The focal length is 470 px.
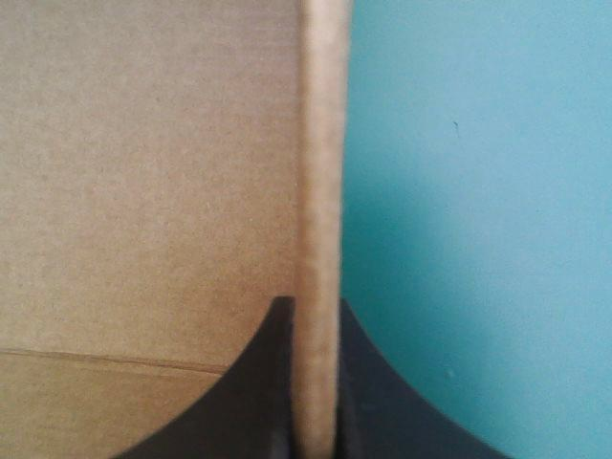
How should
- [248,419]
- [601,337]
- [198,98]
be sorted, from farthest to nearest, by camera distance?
[601,337], [198,98], [248,419]

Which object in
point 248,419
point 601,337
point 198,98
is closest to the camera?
point 248,419

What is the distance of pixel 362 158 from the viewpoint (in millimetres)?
357

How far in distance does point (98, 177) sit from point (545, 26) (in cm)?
31.6

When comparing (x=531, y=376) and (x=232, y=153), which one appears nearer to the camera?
(x=232, y=153)

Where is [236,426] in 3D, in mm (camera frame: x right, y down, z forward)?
(-10, 31, 67)

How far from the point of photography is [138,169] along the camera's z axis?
156 millimetres

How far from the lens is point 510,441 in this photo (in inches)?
11.75

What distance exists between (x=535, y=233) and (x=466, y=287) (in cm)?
5.7

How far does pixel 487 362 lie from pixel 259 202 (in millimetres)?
228

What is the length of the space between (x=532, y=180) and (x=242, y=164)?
0.786ft

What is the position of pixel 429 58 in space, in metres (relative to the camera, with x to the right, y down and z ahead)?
(0.093, -0.111, 0.353)

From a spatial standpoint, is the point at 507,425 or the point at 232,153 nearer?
the point at 232,153

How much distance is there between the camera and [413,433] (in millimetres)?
65

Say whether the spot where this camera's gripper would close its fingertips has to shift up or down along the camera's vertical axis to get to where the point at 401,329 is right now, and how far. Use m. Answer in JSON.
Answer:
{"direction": "down", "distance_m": 0.053}

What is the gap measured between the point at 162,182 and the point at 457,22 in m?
0.28

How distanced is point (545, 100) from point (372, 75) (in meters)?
0.12

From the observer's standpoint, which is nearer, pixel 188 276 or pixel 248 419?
pixel 248 419

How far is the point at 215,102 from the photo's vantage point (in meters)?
0.15

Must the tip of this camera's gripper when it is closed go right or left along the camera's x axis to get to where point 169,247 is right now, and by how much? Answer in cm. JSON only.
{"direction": "left", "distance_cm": 4.7}

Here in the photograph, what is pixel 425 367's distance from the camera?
0.32 meters

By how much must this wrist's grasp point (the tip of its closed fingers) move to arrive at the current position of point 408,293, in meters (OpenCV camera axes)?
(0.071, 0.028, 0.208)

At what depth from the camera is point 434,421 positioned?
2.73 inches

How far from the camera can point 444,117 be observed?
0.34 m

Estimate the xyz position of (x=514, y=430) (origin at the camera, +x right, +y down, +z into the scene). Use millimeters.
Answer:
(131, 140, 299)

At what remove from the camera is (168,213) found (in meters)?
0.16

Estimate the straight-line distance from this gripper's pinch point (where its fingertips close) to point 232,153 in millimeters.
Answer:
64
